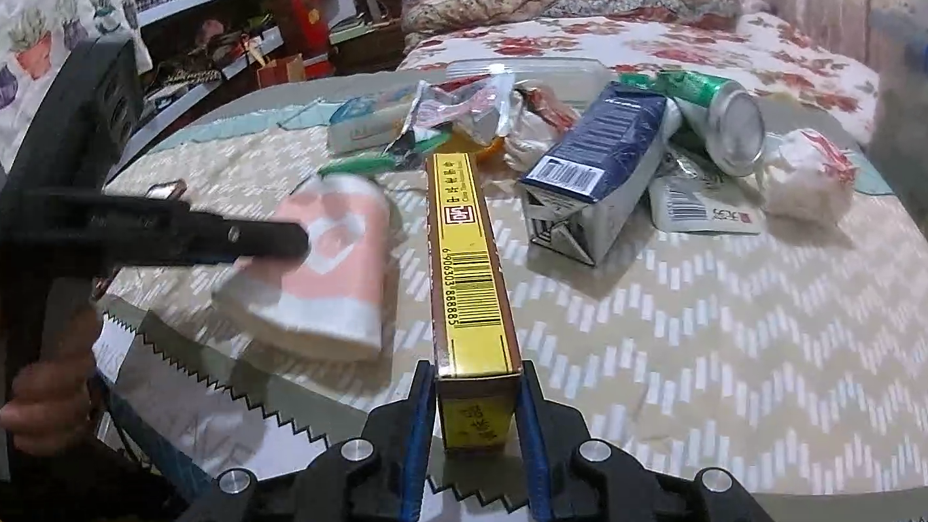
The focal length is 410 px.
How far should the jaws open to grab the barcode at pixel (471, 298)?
Approximately 16 millimeters.

